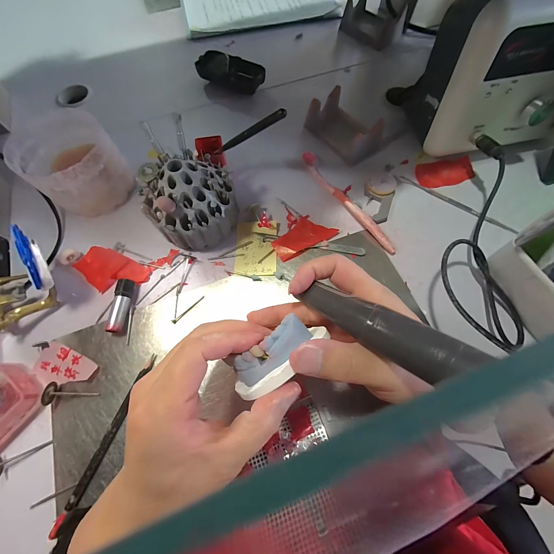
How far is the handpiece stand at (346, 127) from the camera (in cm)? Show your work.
Edge pixels: (313, 98), (375, 150)
Physical span ≈ 11.8 cm
Span in the image = √((375 - 313)² + (150 - 98)²) = 81 px
Focal length ≈ 250 px
Distance from the camera = focal length × physical span / span in the image = 250 × 11.8 / 81 = 36.4 cm
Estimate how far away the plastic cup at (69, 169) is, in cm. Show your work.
Edge pixels: (24, 122), (127, 199)
Physical span ≈ 15.9 cm
Span in the image = √((127 - 24)² + (199 - 122)²) = 129 px
Distance from the camera = focal length × physical span / span in the image = 250 × 15.9 / 129 = 30.8 cm
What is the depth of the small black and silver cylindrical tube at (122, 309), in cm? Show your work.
Edge pixels: (128, 279), (115, 333)
Physical span ≈ 6.1 cm
Span in the image = √((128 - 115)² + (333 - 279)²) = 56 px
Distance from the camera = focal length × physical span / span in the image = 250 × 6.1 / 56 = 27.2 cm
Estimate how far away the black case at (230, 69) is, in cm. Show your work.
Edge pixels: (197, 60), (263, 83)
Physical span ≈ 11.5 cm
Span in the image = √((263 - 197)² + (83 - 60)²) = 70 px
Distance from the camera = focal length × physical span / span in the image = 250 × 11.5 / 70 = 41.1 cm
